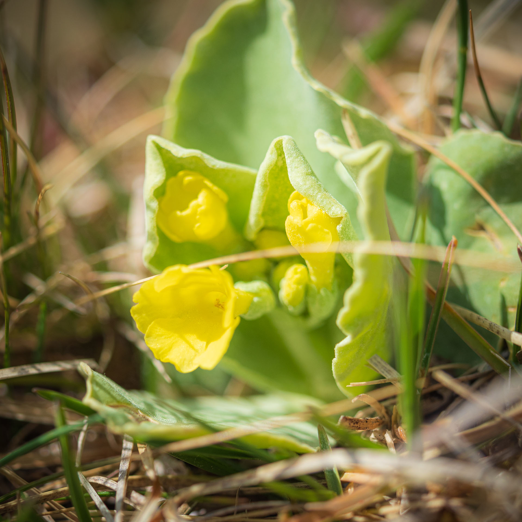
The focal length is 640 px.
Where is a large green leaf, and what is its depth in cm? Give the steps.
Pixel: (365, 269)
Endpoints: (348, 394), (367, 146)
Size in the image = sqrt((367 - 348)**2 + (394 - 146)**2) = 249 px
True size ~ 3.6 cm
Depth = focal length * true size / size in the image = 640 * 3.6 / 249 = 9.3 cm
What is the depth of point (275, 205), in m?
0.113
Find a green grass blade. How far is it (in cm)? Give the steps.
Pixel: (437, 307)
Endpoints: (421, 376), (453, 236)
Size in the image = sqrt((453 - 421)**2 + (376 - 236)**2) = 144 px
True size ~ 2.3 cm
Depth = focal length * true size / size in the image = 640 * 2.3 / 144 = 10.2 cm
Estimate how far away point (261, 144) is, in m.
0.131
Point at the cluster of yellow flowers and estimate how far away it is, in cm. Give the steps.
Pixel: (212, 292)
Endpoints: (141, 331), (315, 206)
Size in the image = sqrt((315 - 141)**2 + (331 - 206)**2) = 214 px
True size ~ 3.5 cm
Depth = focal length * true size / size in the image = 640 * 3.5 / 214 = 10.5 cm
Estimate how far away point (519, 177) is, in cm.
11.6
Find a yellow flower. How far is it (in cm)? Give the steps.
Pixel: (190, 314)
Endpoints: (140, 330), (251, 296)
Size in the image = sqrt((251 - 140)**2 + (330 - 296)**2) = 116 px
True size ~ 1.9 cm
Depth = focal length * true size / size in the image = 640 * 1.9 / 116 = 10.5 cm
